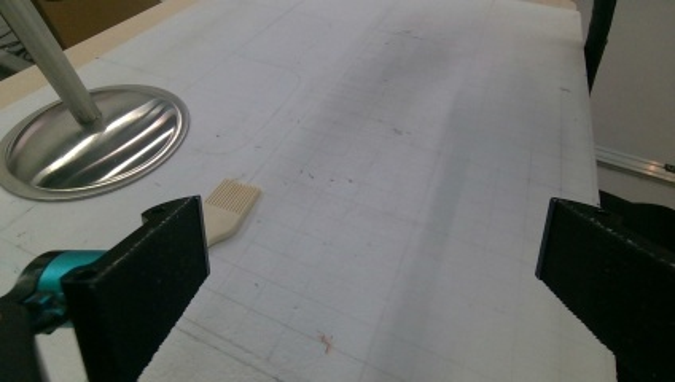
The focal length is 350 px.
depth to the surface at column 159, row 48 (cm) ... 39.6
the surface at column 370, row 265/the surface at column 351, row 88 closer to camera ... surface at column 370, row 265
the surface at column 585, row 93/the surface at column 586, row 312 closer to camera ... surface at column 586, row 312
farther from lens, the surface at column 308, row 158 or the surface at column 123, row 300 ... surface at column 308, row 158
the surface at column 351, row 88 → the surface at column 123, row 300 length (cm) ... 31.7
